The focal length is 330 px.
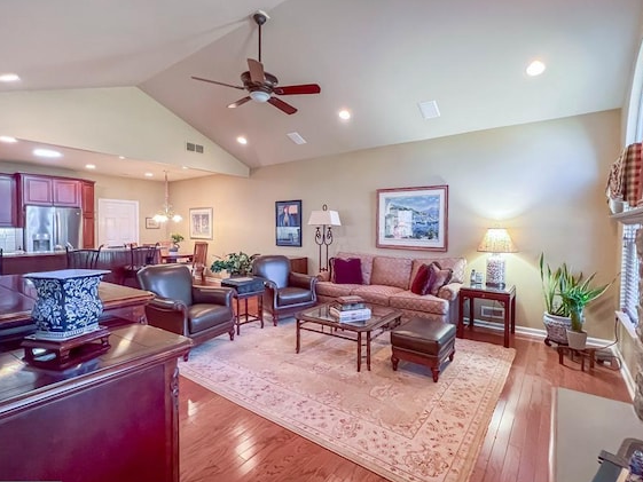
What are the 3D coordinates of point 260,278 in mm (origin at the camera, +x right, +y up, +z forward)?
(-855, -535, 4765)

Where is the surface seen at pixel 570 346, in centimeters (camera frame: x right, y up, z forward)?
(266, -112, 339)

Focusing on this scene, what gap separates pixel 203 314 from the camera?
141 inches

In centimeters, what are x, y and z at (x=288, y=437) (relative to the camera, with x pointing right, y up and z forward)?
(-21, -131, 223)

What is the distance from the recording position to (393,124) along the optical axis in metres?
4.78

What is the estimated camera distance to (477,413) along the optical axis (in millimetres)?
2428

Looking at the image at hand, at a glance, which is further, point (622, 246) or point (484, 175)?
point (484, 175)

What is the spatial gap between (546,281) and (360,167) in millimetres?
3264

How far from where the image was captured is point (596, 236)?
12.2ft

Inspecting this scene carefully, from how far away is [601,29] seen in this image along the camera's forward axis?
276 centimetres

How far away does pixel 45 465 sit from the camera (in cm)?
103

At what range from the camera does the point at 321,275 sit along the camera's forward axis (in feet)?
17.9

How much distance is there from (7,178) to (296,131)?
538 centimetres

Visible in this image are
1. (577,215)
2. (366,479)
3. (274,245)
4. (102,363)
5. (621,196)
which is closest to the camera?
(102,363)

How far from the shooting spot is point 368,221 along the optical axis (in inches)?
222

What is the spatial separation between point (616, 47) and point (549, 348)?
317 centimetres

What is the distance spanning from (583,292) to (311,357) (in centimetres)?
306

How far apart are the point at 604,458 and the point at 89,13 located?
173 inches

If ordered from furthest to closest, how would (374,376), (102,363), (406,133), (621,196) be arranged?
1. (406,133)
2. (374,376)
3. (621,196)
4. (102,363)

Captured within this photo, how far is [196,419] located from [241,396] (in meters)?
0.39

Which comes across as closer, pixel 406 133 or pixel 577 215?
pixel 577 215

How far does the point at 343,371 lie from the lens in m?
3.15
